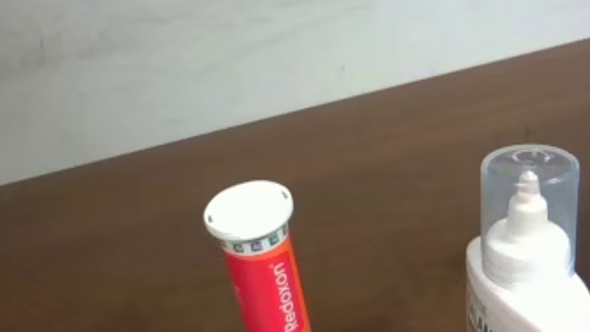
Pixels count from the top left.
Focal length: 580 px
Q1. distance point 113,170 and point 403,196
(A) 15.2 centimetres (B) 31.0 centimetres
A1. (B)

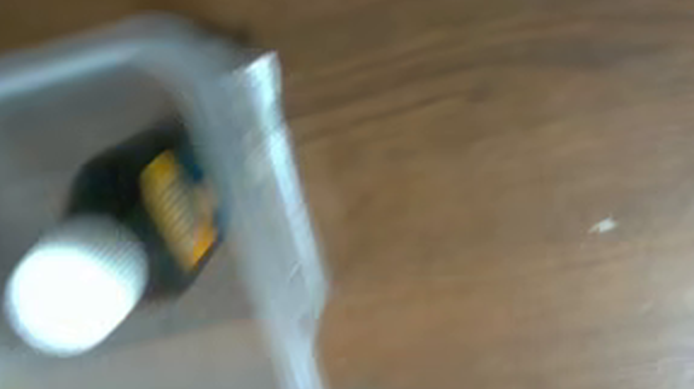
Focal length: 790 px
Q2. distance point 296,206 and point 424,332
(A) 7.4 centimetres (B) 13.7 centimetres (C) 25.1 centimetres (D) 46.1 centimetres
A2. (A)

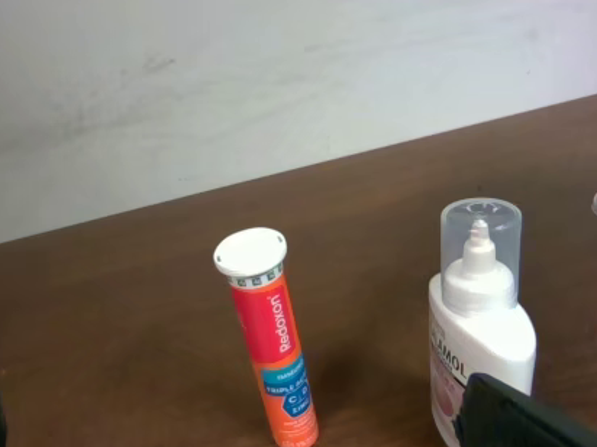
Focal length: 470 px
Q3. distance point 431,220 and point 126,375
(A) 30.7 centimetres (B) 19.2 centimetres (C) 12.0 centimetres
A3. (A)

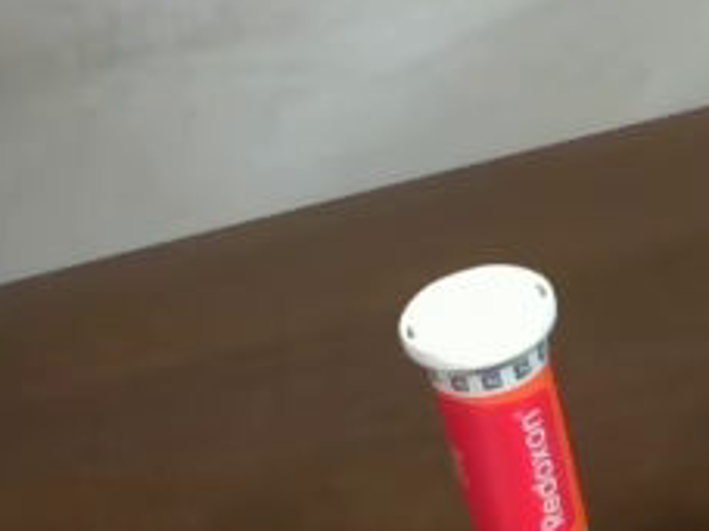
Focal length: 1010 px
Q4. distance point 4,66 and point 387,131
(A) 23.0 centimetres (B) 13.4 centimetres
A4. (A)

